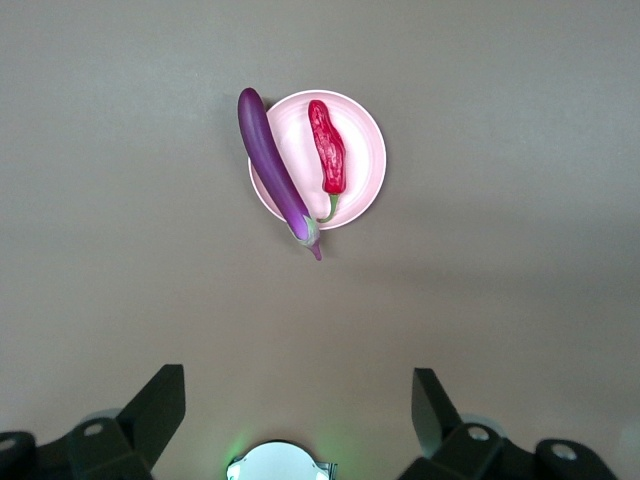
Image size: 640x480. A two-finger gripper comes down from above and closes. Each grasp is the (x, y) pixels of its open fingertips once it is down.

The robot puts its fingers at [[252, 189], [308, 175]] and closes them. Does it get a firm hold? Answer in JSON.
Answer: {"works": true}

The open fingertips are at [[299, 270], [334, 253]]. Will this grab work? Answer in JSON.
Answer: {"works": false, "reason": "off_balance"}

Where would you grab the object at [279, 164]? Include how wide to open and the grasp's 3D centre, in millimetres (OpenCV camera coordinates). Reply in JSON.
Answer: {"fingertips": [[261, 191], [298, 174]], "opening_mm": 60, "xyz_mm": [-62, -88, 560]}

